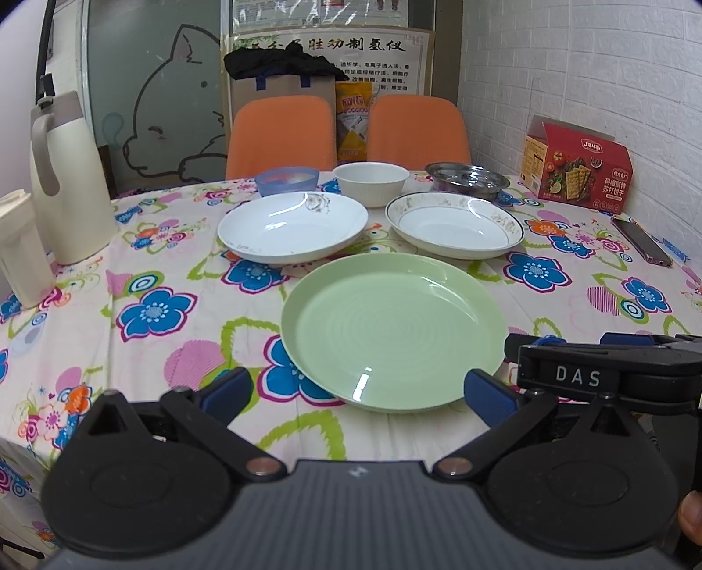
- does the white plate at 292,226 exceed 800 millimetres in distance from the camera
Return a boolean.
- False
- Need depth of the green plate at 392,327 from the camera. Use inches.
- Depth: 10.2 inches.
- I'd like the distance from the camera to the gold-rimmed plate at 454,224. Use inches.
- 16.5 inches or so.
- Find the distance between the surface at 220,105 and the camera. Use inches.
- I'd say 48.0 inches.
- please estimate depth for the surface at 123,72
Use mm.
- It's about 980 millimetres away.
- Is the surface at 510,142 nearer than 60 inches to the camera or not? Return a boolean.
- True
